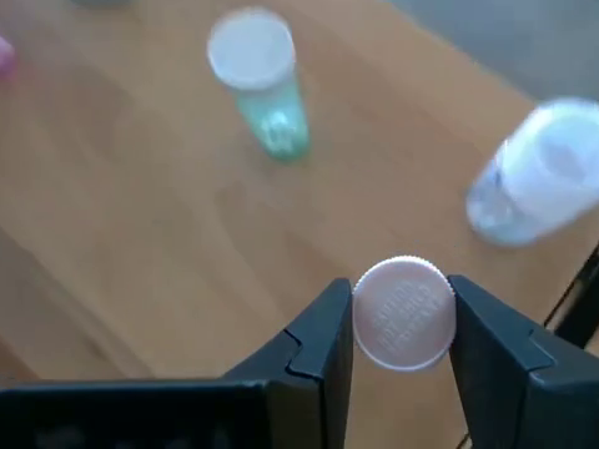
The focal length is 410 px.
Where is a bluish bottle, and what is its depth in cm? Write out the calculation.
Position in the image: (542, 168)
Opposite edges: (508, 136), (584, 212)
Apparent span = √((584 − 508)² + (212 − 136)²) = 107 px
Actual span ≈ 3.2 cm
Distance = focal length × actual span / apparent span = 410 × 3.2 / 107 = 12.3 cm
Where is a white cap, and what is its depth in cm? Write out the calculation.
Position in the image: (402, 312)
Opposite edges: (404, 256), (404, 371)
Apparent span = 371 − 256 = 115 px
Actual span ≈ 2.7 cm
Distance = focal length × actual span / apparent span = 410 × 2.7 / 115 = 9.6 cm
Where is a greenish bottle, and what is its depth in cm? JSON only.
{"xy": [262, 81], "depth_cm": 12.2}
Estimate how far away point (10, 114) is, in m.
0.184
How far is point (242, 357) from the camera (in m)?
0.159
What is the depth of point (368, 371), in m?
0.158
